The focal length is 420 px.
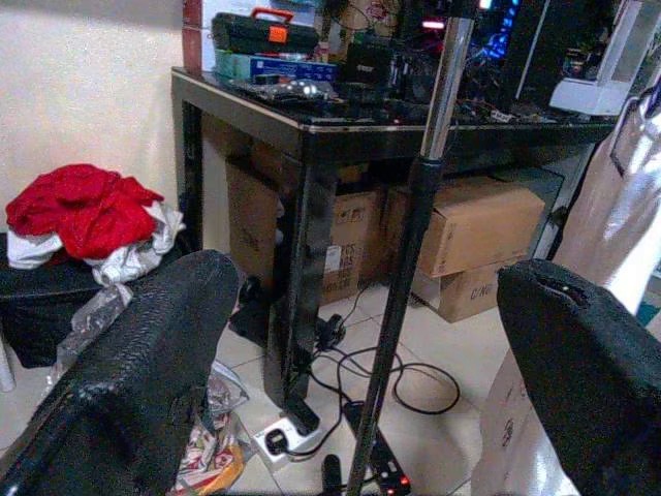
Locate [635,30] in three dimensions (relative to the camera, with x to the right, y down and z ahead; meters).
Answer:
(0.905, -0.654, 1.263)

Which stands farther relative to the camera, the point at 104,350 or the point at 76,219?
the point at 76,219

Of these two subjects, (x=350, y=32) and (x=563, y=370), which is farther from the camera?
(x=350, y=32)

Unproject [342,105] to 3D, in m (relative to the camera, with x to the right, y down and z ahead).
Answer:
(0.018, -0.313, 0.930)

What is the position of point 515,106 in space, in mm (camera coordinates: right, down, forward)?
(474, -369, 1099)

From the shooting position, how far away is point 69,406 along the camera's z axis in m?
0.054

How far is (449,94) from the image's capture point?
0.393 meters

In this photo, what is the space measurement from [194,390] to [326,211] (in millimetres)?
791

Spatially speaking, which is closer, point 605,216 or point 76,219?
point 605,216

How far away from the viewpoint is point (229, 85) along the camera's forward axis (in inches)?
38.64

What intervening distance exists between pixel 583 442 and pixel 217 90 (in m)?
1.044

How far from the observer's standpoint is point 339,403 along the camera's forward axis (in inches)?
42.89

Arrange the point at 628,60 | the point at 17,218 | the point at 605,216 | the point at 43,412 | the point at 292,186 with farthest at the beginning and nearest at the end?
the point at 628,60, the point at 17,218, the point at 292,186, the point at 605,216, the point at 43,412

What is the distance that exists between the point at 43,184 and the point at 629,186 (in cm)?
123.5

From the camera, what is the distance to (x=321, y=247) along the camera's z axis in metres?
0.897

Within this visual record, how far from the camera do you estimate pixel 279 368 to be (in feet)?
3.320

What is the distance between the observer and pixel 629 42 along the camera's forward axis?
50.03 inches

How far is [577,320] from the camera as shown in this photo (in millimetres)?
73

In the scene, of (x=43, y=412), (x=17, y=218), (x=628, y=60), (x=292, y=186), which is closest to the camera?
(x=43, y=412)

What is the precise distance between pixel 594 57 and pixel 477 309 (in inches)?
35.42

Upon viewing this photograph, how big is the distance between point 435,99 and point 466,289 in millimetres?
1079

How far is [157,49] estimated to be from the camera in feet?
3.958

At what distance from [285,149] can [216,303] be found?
750mm
